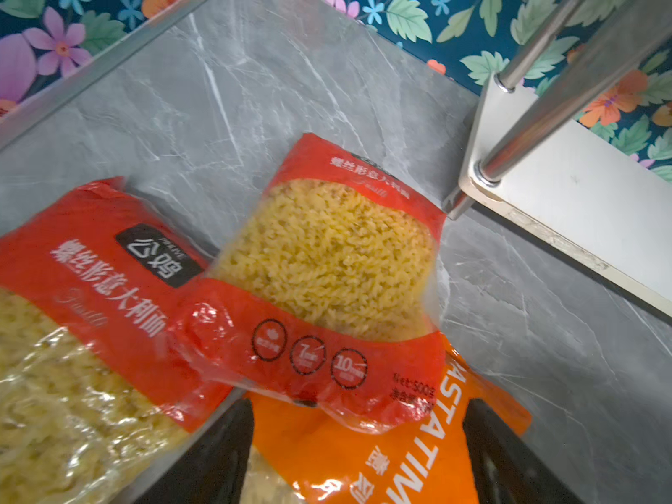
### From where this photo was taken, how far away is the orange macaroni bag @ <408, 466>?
Approx. 166 millimeters.

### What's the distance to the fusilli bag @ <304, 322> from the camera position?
Approx. 174 millimeters.

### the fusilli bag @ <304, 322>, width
Approx. 156 millimeters.

